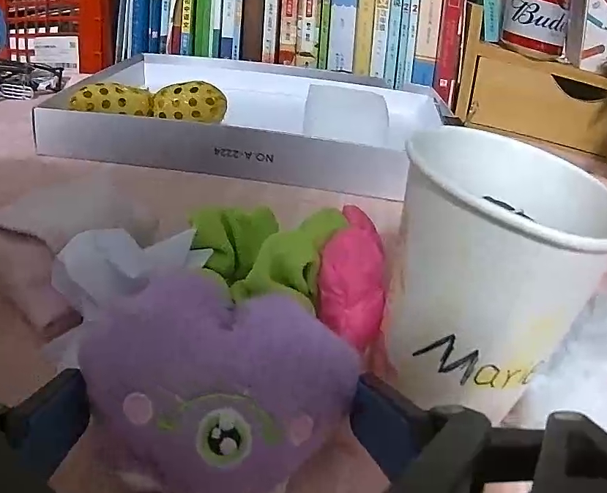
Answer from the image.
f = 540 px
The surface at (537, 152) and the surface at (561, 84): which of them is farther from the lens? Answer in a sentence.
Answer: The surface at (561, 84) is deeper.
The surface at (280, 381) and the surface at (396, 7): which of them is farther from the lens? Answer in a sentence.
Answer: The surface at (396, 7) is deeper.
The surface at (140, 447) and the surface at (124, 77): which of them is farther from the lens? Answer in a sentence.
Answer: The surface at (124, 77) is deeper.
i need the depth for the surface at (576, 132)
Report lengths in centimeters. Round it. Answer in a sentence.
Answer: I'd say 51cm.
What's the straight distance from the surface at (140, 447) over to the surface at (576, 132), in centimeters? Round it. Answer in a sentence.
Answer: It comes to 53cm.
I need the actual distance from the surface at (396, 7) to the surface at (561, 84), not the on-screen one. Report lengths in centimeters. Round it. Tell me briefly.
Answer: Approximately 19cm.
